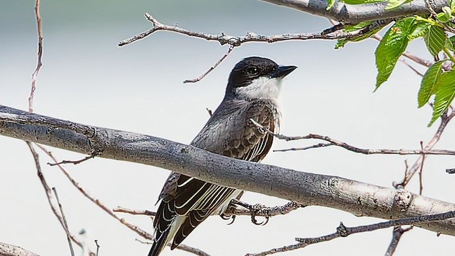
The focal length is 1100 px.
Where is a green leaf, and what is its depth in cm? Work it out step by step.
Pixel: (391, 48)
Opposite edges: (376, 87), (406, 17)
Size in pixels = √((406 − 376)² + (87 − 17)²) = 76 px
Real size ≈ 4.6 cm
Distance = focal length × real size ÷ size in pixels = 1100 × 4.6 ÷ 76 = 66.6 cm
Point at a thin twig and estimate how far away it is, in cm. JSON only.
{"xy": [39, 44], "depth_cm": 82.3}
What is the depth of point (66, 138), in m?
0.715
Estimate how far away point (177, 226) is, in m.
1.123
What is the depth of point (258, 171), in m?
0.722
